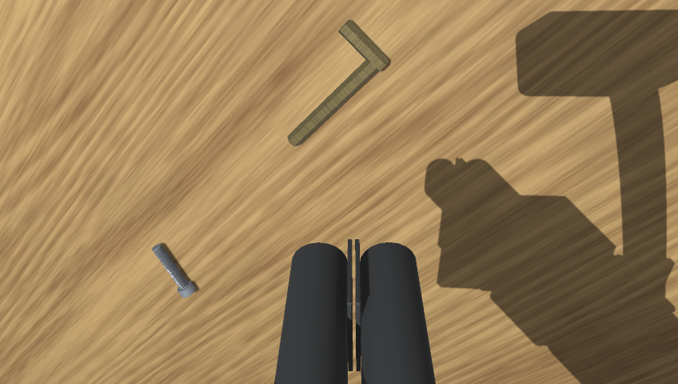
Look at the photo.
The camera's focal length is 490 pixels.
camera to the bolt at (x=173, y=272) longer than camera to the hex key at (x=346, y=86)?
Yes.

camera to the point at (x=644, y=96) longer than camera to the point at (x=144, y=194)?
No.

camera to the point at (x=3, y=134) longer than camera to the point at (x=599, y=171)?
Yes.

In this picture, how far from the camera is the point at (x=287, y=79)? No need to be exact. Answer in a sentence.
Along the camera's viewing axis, the point at (x=287, y=79) is 22 cm out.

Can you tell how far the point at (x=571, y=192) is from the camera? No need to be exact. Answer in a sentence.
In camera coordinates, the point at (x=571, y=192) has a depth of 23 cm.

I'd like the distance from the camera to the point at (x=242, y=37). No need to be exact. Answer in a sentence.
The camera sees the point at (x=242, y=37) at a depth of 22 cm.

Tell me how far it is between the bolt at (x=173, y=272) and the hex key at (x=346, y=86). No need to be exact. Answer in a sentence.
Between the bolt at (x=173, y=272) and the hex key at (x=346, y=86), the distance is 16 cm.

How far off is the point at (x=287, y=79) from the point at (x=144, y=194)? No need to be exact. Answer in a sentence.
The distance from the point at (x=144, y=194) to the point at (x=287, y=79) is 11 cm.

